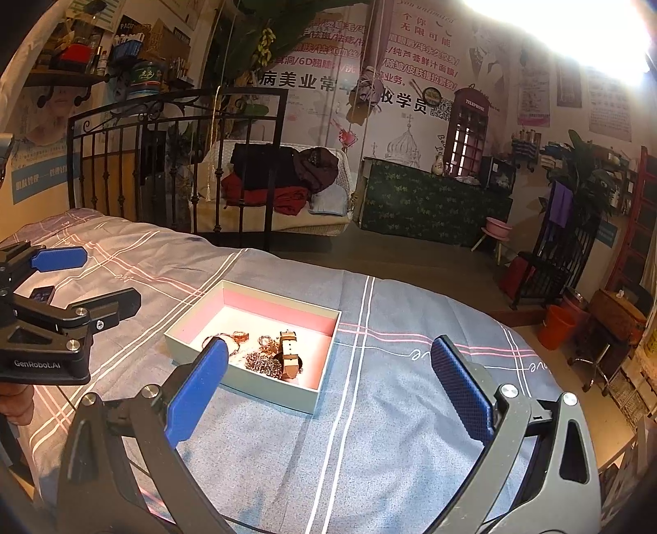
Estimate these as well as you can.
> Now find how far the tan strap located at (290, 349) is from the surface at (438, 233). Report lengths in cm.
267.3 centimetres
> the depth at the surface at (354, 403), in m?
0.270 metres
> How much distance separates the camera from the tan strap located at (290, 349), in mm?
279 millimetres
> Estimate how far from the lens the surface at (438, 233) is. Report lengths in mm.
2591 millimetres
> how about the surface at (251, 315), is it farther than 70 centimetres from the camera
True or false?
false
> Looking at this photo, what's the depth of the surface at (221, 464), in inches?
6.7 inches
